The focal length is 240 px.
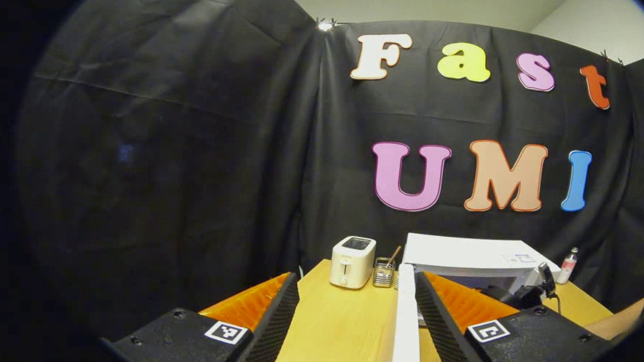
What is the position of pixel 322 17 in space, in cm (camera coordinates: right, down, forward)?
(-4.2, -102.4, 99.4)

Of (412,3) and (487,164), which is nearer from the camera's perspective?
(487,164)

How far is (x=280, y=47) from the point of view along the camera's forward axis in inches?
29.07

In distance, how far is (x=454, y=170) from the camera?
2.578 feet

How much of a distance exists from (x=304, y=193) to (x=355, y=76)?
2.149ft

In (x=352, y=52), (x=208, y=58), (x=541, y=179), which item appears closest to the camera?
(x=208, y=58)

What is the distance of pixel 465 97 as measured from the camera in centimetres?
75.1

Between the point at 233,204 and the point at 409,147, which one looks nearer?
the point at 233,204

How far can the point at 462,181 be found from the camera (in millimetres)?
771

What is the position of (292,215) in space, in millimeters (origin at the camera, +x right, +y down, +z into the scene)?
(-134, 177, 1027)

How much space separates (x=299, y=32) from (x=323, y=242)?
1087mm

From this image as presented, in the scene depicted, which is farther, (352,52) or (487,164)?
(352,52)

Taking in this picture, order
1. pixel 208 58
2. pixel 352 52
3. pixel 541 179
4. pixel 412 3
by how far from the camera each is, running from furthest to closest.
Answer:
pixel 412 3
pixel 352 52
pixel 541 179
pixel 208 58

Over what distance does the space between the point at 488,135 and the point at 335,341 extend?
932 millimetres

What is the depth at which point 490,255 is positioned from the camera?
464mm

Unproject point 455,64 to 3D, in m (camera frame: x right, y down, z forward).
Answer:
(0.554, -0.569, 0.758)

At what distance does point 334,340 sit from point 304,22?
4.344ft

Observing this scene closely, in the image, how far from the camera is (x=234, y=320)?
0.289 feet

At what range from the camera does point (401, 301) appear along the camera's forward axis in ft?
1.042

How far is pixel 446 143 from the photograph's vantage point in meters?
0.797

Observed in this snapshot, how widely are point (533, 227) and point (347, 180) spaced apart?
0.838 metres

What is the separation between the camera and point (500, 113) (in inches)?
26.77

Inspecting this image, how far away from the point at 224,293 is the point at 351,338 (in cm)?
44.0
